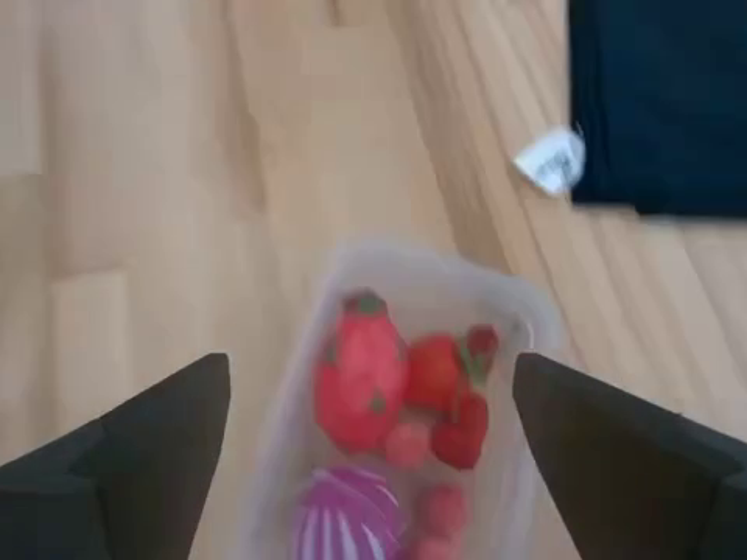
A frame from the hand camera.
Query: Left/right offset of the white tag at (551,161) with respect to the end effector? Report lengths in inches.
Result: I'd say 5.2 in to the right.
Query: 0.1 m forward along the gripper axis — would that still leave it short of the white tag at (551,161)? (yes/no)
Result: Yes.
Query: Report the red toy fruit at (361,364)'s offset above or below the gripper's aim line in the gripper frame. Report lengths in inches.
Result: Move the gripper 2.5 in down.
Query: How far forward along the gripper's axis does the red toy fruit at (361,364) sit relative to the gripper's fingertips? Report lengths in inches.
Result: 4.5 in more.
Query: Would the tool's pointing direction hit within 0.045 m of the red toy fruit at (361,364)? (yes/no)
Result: No.
